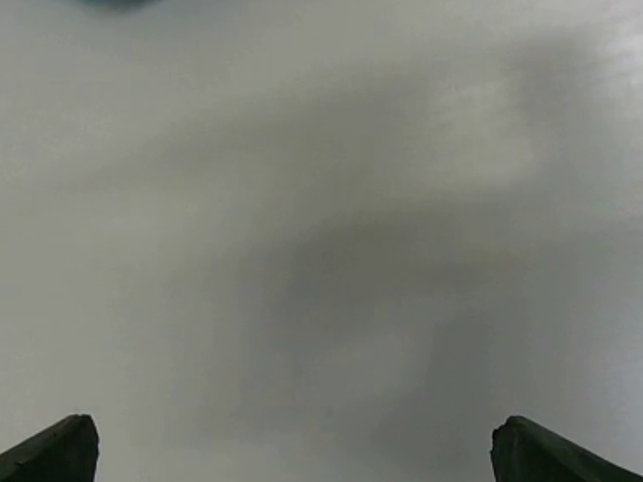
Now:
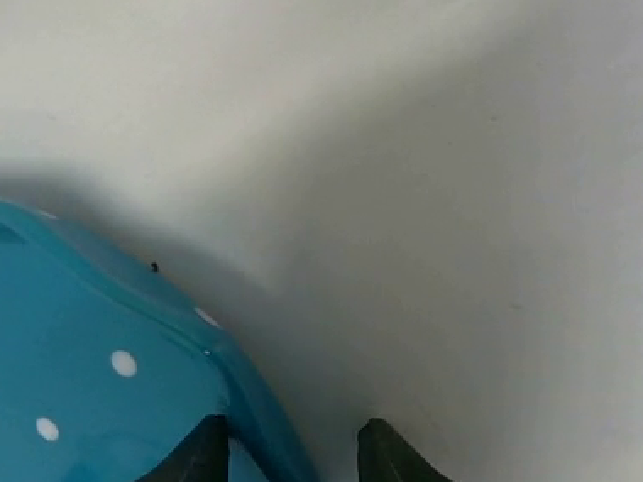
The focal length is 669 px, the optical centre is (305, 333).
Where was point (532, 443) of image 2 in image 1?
out of view
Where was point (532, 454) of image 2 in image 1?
out of view
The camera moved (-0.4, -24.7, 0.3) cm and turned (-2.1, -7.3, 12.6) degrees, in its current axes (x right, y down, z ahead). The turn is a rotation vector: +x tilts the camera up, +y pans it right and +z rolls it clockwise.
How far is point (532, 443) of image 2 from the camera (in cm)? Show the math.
Same point in image 1: out of view, so can't triangulate
Depth ≈ 13.5 cm
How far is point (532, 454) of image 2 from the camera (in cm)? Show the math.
Same point in image 1: out of view, so can't triangulate
Depth ≈ 13.6 cm
